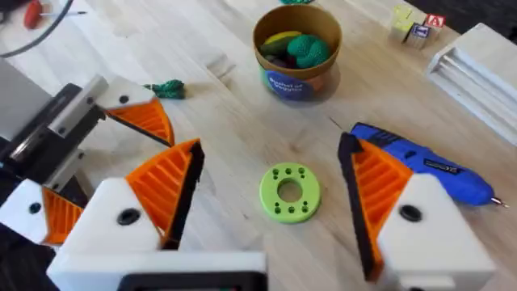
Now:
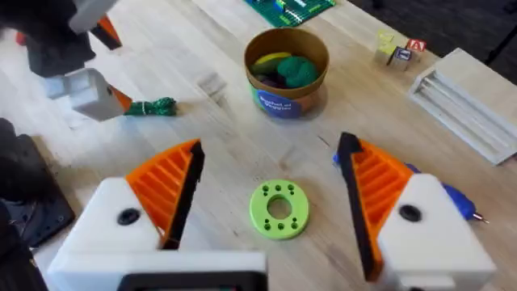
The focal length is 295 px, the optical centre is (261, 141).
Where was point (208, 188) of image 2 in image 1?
[218, 172]
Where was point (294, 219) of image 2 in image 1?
[305, 203]
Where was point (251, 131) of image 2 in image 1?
[261, 113]
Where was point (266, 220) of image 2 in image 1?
[277, 203]
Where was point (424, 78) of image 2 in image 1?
[442, 56]
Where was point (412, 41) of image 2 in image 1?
[430, 17]
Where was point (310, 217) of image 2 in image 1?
[321, 200]
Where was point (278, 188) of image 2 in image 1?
[288, 172]
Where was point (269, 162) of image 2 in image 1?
[279, 145]
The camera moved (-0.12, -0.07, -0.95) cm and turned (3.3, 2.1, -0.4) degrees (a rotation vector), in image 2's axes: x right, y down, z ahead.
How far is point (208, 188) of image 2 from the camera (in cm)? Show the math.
In image 1: (218, 172)
Lens distortion: small
With the camera's turn undone = (218, 172) rotated by (-3.3, -2.1, 0.4) degrees = (206, 189)
Disparity in x = 206 - 208 = -2 px, too small to triangulate
Estimated depth ≈ 47.7 cm
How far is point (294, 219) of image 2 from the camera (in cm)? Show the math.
In image 1: (305, 203)
Lens distortion: small
With the camera's turn undone = (305, 203) rotated by (-3.3, -2.1, 0.4) degrees = (294, 221)
Disparity in y = 221 - 219 = 2 px, too small to triangulate
Estimated depth ≈ 43.3 cm
